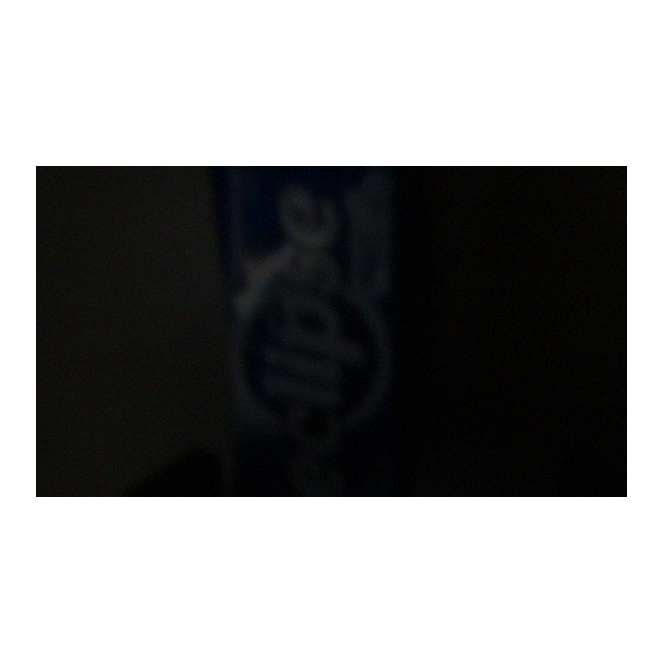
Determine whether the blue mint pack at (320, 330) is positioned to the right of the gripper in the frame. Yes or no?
no

